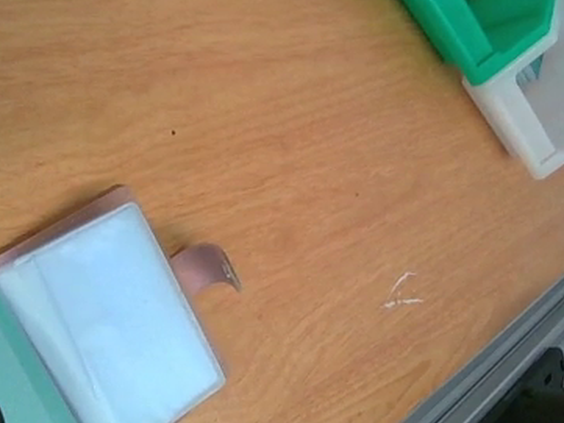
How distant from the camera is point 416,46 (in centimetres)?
47.1

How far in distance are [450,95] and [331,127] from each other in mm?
159

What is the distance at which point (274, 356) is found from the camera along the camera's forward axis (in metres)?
0.328

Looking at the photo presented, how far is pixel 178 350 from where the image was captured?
263 millimetres

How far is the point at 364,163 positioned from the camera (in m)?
0.406

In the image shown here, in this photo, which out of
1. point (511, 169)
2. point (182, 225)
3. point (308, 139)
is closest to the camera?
point (182, 225)

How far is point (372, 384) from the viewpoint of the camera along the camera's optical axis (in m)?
0.384

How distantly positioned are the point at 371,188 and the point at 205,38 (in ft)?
0.494

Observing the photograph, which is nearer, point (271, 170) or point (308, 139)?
point (271, 170)

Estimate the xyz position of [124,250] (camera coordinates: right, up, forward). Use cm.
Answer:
(-6.4, -1.6, 25.0)

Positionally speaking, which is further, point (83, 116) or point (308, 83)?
point (308, 83)

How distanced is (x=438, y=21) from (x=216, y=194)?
228 millimetres

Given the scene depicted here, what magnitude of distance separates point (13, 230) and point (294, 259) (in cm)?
15.7

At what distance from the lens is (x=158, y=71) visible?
0.299 m

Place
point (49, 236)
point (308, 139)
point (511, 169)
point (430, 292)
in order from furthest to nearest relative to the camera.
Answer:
point (511, 169) > point (430, 292) > point (308, 139) > point (49, 236)

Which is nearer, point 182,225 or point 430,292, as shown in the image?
point 182,225

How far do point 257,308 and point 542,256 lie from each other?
1.236ft

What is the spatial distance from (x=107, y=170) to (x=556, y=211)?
1.656 feet

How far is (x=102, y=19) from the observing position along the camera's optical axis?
0.920ft

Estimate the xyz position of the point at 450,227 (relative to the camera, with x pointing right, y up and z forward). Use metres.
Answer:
(0.131, -0.012, 0.473)

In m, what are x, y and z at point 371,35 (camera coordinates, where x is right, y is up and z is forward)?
(0.063, 0.124, 0.430)

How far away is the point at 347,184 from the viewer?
391mm

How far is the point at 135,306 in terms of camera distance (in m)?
0.253
